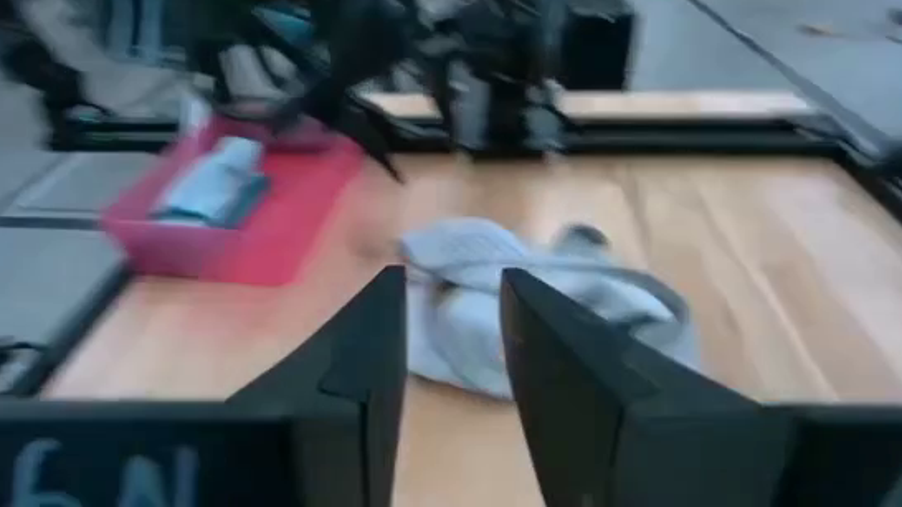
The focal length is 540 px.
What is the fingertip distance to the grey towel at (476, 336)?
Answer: Something like 28.5 cm.
